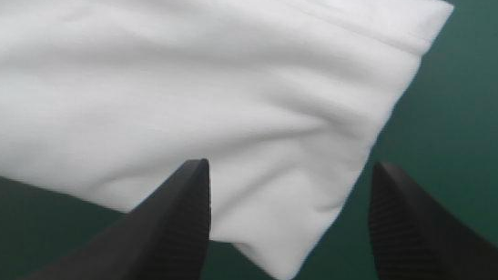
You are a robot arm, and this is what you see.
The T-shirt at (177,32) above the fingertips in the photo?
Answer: yes
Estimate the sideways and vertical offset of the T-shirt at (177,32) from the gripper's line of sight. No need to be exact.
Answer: 2 inches left; 1 inch up
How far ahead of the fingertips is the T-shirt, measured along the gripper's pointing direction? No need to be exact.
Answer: 4 inches
